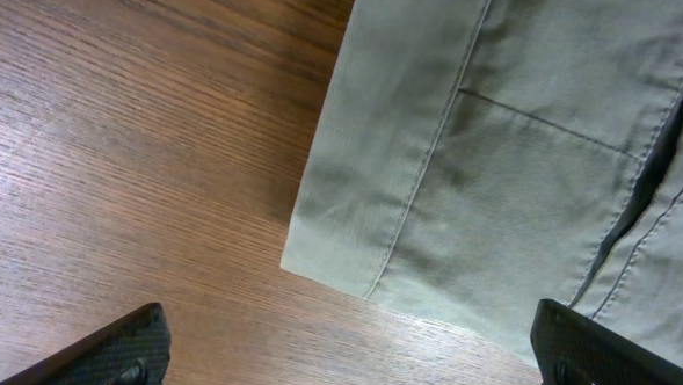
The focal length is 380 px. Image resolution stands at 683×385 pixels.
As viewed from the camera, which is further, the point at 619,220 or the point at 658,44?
the point at 619,220

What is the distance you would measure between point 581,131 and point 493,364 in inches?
5.63

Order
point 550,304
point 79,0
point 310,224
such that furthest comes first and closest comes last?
point 310,224 → point 79,0 → point 550,304

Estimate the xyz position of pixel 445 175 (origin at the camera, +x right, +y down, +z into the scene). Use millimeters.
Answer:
(42, -7, 150)

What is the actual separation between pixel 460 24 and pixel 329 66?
0.153 ft

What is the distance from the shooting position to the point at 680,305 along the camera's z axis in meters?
0.186

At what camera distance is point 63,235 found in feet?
0.534

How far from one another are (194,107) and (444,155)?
9.5 cm

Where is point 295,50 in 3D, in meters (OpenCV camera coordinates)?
(-0.016, -0.049, 0.128)

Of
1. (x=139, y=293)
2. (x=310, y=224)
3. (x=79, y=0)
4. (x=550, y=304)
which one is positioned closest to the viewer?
(x=550, y=304)

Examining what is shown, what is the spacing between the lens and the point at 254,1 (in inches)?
4.76

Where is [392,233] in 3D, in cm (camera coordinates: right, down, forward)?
(2.2, 1.7, 16.0)

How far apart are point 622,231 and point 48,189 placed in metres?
0.245

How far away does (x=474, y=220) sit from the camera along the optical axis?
0.521ft

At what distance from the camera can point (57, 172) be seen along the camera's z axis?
0.148 meters

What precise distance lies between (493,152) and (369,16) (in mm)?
70

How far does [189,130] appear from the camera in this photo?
0.141 meters

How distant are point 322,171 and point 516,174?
0.079 metres

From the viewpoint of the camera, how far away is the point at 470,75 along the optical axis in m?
0.133

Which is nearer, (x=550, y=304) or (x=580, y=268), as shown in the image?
(x=550, y=304)

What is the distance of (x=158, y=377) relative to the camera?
3.63 inches

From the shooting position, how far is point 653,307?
0.186 meters

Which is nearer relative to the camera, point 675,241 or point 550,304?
point 550,304
